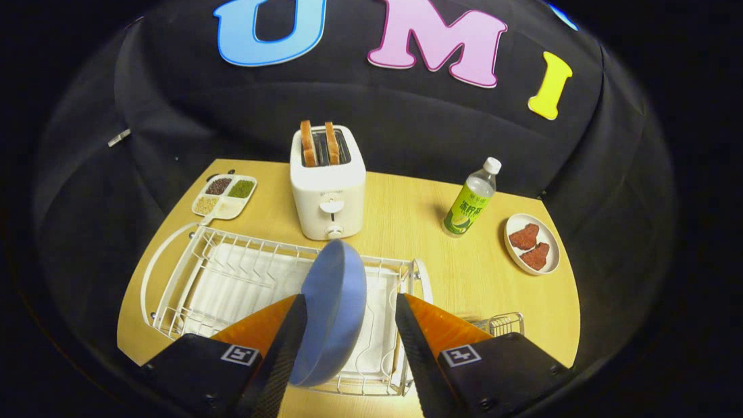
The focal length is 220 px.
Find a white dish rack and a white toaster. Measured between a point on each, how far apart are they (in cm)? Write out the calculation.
White dish rack: at (239, 272), depth ≈ 34.2 cm
White toaster: at (326, 184), depth ≈ 31.6 cm
Gap across the image ≈ 23.8 cm
Depth gap = 34.2 − 31.6 = 2.6 cm
Straight-line distance = √(gap across the image² + depth gap²) = √(23.8² + 2.6²) = 23.9 cm
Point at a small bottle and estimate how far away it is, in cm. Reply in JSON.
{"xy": [479, 188], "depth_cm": 34.7}
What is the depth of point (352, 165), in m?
0.339
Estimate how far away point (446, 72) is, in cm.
39.9
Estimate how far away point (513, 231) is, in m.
0.439
